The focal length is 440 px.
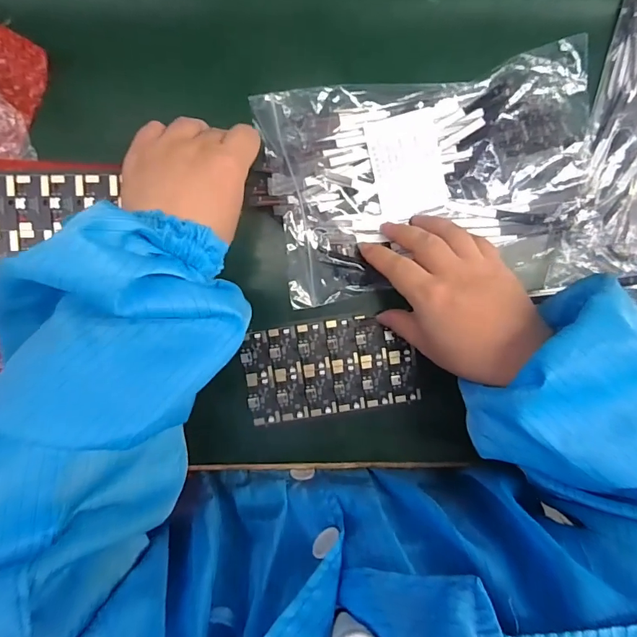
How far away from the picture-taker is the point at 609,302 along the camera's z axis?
22.8cm

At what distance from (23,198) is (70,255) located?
153mm

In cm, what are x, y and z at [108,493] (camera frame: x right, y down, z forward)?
(-10.3, 8.5, 21.4)

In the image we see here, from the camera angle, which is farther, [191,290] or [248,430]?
[248,430]

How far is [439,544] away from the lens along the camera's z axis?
24.0 cm

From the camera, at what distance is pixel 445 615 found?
0.592 feet

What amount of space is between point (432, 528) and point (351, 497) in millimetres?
63

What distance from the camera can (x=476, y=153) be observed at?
0.317 metres

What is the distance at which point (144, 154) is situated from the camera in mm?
256

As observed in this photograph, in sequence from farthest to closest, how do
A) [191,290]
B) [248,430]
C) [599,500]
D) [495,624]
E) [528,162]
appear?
[248,430] > [528,162] > [599,500] > [191,290] > [495,624]

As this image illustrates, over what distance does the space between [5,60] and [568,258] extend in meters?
0.436

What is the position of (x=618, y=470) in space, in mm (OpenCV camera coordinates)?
(154, 78, 225)

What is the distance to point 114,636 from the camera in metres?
0.183

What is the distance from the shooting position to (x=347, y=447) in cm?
40.3

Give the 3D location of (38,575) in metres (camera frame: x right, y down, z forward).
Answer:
(-0.111, 0.102, 0.173)

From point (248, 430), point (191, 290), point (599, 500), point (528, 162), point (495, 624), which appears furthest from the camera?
point (248, 430)

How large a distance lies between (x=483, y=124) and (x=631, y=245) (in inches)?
5.47

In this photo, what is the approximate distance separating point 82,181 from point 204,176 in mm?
106

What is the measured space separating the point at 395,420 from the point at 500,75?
11.23 inches

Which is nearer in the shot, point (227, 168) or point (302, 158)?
point (227, 168)

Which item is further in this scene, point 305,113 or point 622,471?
point 305,113

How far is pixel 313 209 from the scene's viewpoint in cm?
31.8

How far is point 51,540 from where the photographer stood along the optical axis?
0.625 feet
